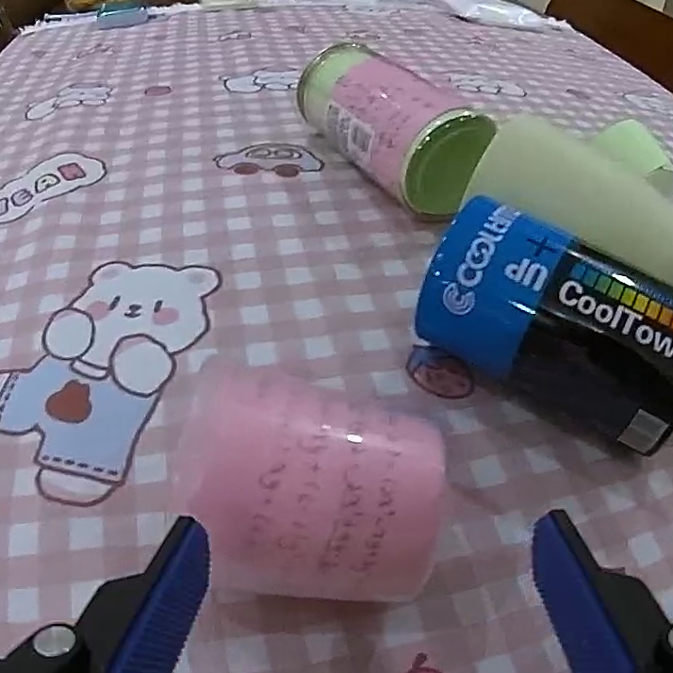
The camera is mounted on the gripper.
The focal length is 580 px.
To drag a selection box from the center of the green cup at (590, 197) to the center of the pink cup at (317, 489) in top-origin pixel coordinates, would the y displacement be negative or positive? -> Positive.
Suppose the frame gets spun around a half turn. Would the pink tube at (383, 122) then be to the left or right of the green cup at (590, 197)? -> Right.
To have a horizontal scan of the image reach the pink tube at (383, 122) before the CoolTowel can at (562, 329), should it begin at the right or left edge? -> Left.
